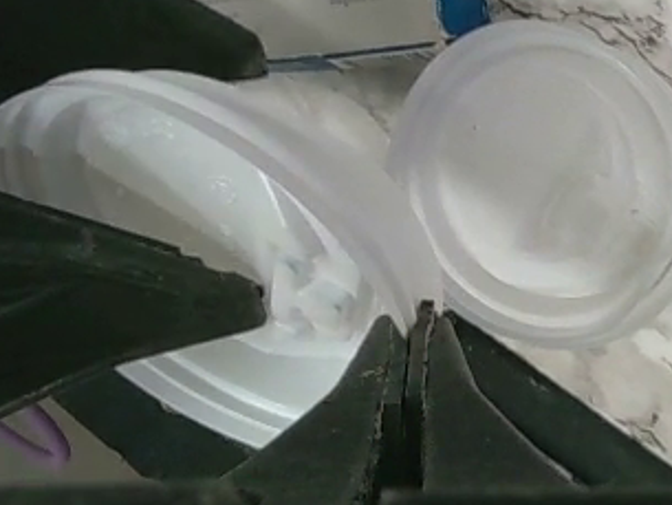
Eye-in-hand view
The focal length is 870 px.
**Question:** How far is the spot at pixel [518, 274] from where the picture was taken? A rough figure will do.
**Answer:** 27 cm

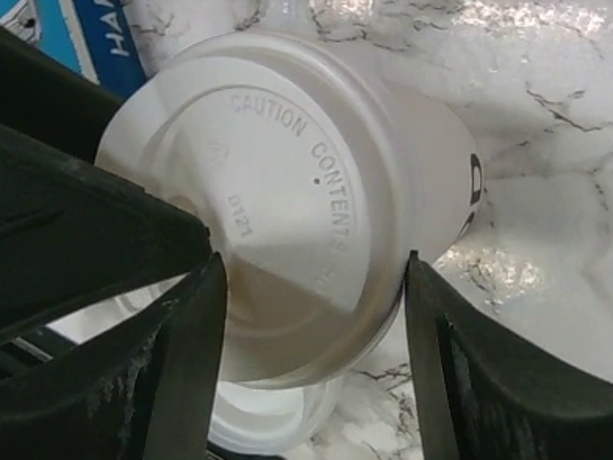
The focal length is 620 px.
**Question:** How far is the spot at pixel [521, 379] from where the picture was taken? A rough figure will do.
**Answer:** 8 cm

